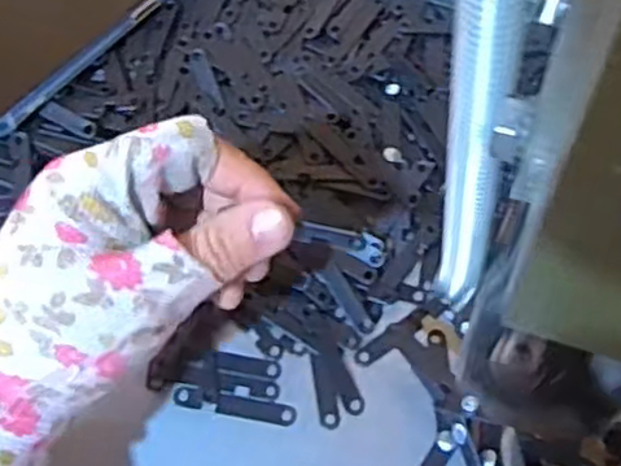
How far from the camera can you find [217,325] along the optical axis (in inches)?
15.38

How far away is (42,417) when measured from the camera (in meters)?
0.28

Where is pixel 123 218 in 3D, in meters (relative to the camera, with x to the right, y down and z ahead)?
(-0.060, -0.005, 0.280)

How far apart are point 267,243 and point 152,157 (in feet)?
0.15

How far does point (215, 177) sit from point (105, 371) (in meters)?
0.07

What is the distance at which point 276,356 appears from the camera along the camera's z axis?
1.248ft

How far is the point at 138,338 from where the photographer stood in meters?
0.27

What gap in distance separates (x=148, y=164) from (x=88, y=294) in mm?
44

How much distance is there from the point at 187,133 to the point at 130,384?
0.14 meters

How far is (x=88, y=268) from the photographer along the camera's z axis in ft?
0.88

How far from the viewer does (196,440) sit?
0.37 m

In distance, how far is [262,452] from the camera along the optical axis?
365mm

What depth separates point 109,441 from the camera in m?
0.36

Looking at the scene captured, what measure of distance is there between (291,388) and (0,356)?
0.14m

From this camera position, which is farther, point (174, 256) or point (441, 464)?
point (441, 464)

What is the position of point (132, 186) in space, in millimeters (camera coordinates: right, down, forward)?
(-56, -15, 278)

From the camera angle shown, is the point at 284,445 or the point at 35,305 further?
the point at 284,445

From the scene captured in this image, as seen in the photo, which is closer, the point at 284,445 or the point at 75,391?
the point at 75,391

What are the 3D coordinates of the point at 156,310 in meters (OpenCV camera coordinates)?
(-0.048, 0.024, 0.274)

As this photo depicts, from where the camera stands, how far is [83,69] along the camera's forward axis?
0.43 meters

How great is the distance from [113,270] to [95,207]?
2.2cm
